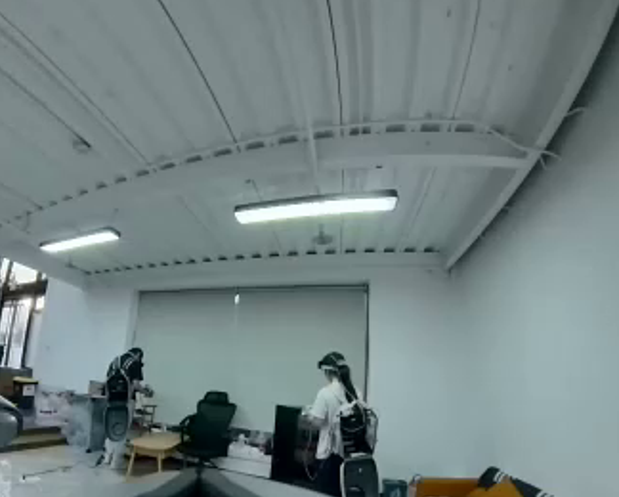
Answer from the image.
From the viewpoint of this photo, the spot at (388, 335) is 368.8 centimeters away.
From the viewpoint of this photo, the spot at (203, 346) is 386.2 centimeters away.
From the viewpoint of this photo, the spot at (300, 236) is 362.7 centimeters away.
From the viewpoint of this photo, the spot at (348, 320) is 397.1 centimeters away.
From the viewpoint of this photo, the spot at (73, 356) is 366.7 centimeters away.
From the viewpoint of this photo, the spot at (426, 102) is 199.0 centimeters away.
